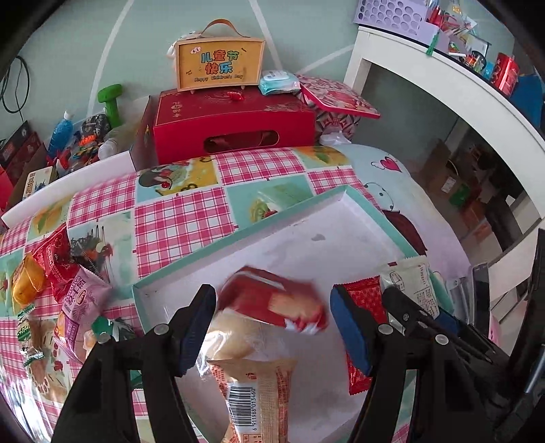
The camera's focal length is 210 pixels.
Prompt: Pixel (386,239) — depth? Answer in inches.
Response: About 10.0 in

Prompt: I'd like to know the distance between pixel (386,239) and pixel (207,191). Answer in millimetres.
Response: About 249 mm

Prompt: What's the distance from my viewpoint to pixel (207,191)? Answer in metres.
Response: About 0.264 m

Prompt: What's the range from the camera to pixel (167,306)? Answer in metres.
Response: About 0.187 m

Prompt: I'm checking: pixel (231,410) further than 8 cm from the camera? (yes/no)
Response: Yes

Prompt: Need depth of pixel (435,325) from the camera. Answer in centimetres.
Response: About 9.1 cm

